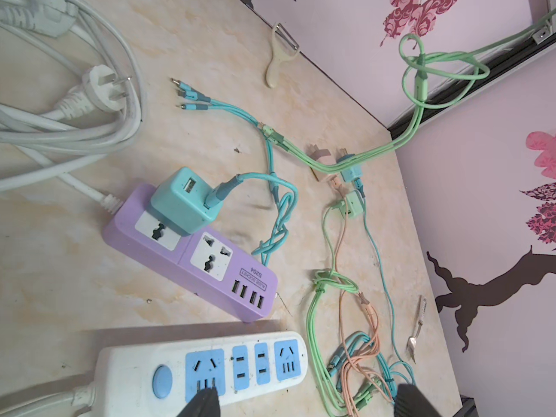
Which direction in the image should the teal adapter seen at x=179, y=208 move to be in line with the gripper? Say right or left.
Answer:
Right
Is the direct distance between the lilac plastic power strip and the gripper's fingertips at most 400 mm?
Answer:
Yes
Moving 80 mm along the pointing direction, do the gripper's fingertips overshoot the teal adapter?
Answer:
No
